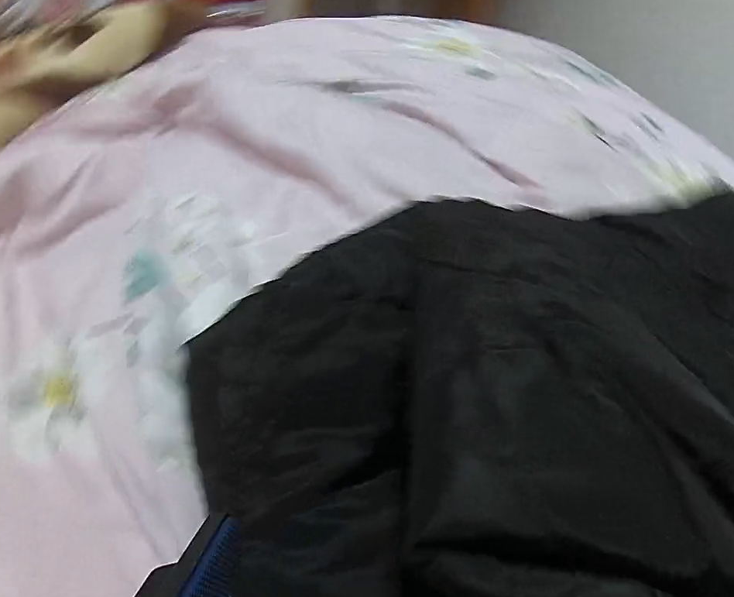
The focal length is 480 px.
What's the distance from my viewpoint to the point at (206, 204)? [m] 0.367
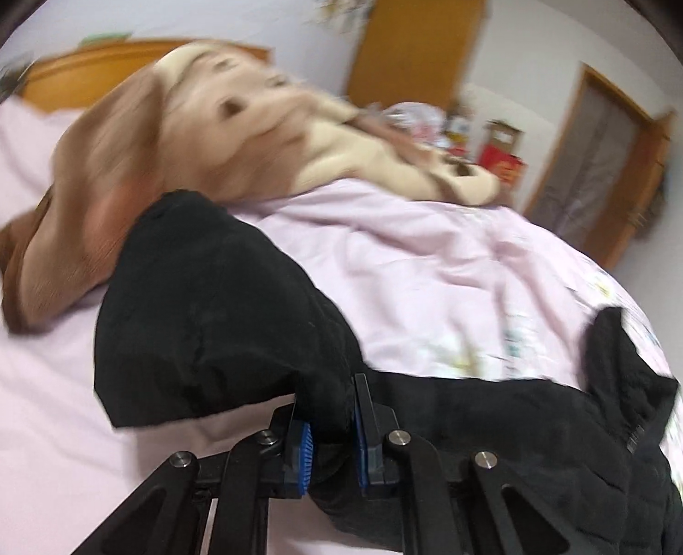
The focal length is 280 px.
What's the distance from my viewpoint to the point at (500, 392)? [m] 0.164
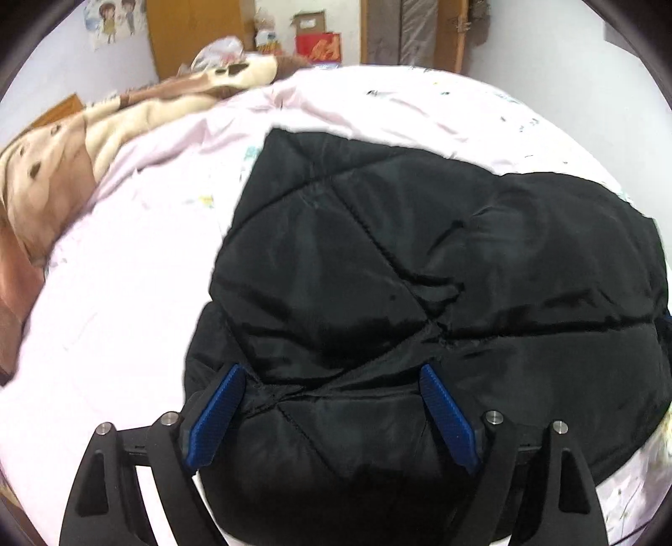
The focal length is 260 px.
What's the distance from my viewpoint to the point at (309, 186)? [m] 0.139
